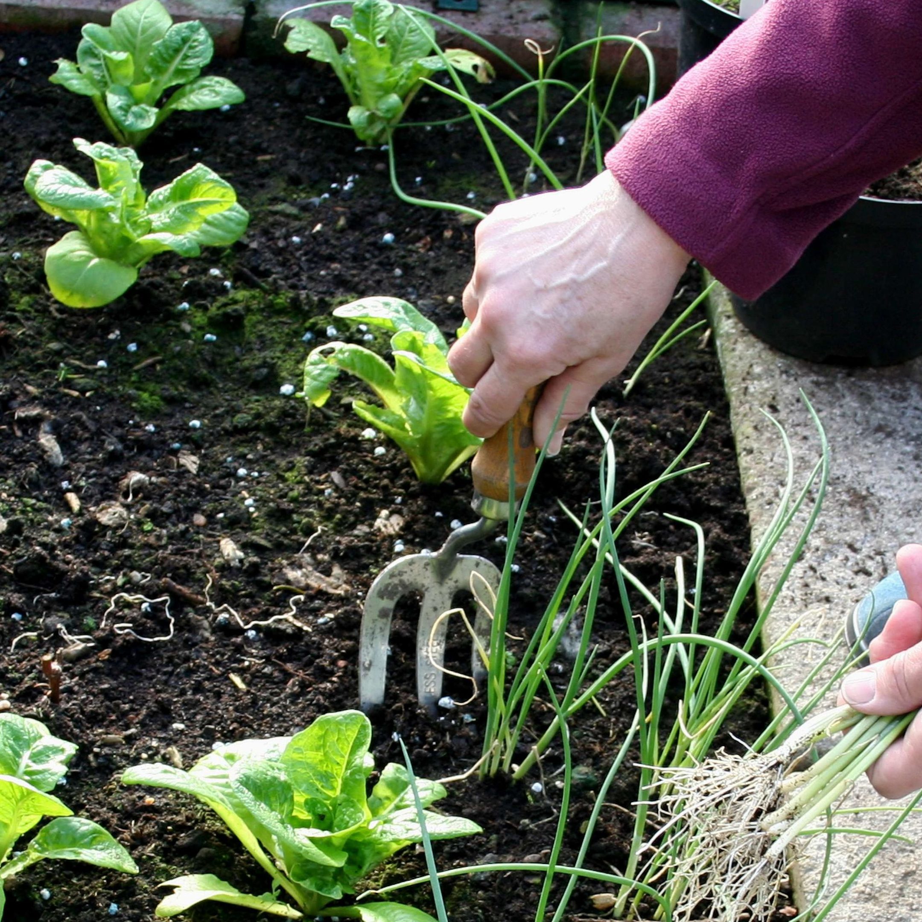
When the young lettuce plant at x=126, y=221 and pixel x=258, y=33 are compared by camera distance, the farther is pixel x=258, y=33.
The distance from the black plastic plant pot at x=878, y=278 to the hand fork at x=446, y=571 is 36.5 cm.
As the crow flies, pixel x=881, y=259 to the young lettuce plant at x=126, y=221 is 46.7 cm.
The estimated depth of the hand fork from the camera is 100.6 cm.
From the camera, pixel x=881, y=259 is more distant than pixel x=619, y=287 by 32.6 cm.
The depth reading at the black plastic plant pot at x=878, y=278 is 119.9 cm.
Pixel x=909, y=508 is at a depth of 114.3 cm.
